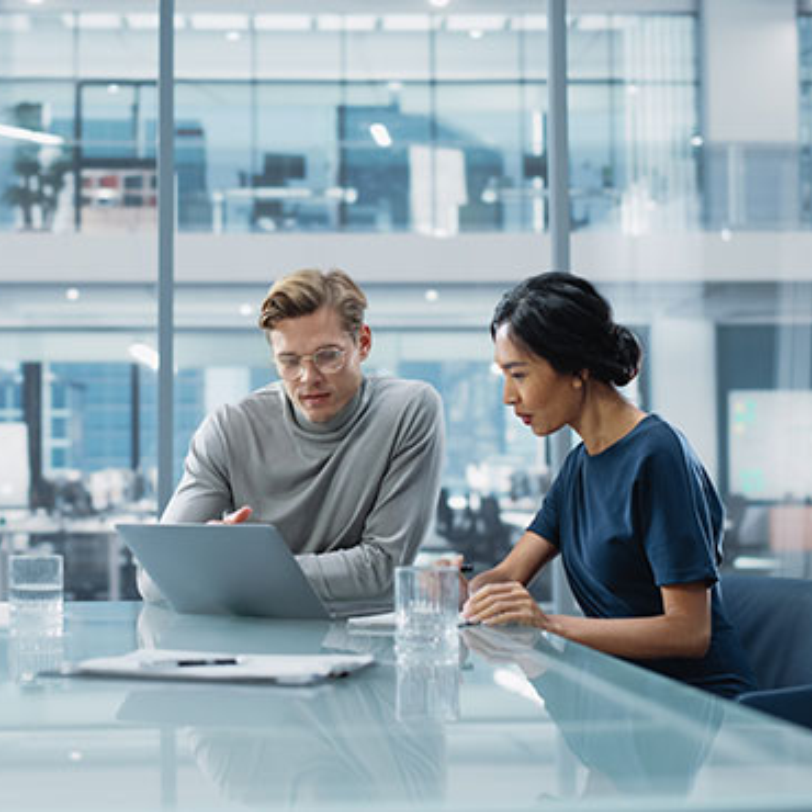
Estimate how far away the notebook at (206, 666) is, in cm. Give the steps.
Endpoints: (74, 664), (362, 670)
Physical size ≈ 34.1 cm
Size in the image = sqrt((362 - 74)^2 + (670 - 664)^2) = 288 px
Focal length ≈ 1220 px
Depth = focal length * physical size / size in the image = 1220 * 34.1 / 288 = 144.5 cm
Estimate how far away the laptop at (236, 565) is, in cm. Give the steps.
Endpoints: (116, 525), (329, 616)
Physical size ≈ 39.8 cm
Size in the image = sqrt((329 - 116)^2 + (616 - 525)^2) = 232 px
Depth = focal length * physical size / size in the image = 1220 * 39.8 / 232 = 209.3 cm
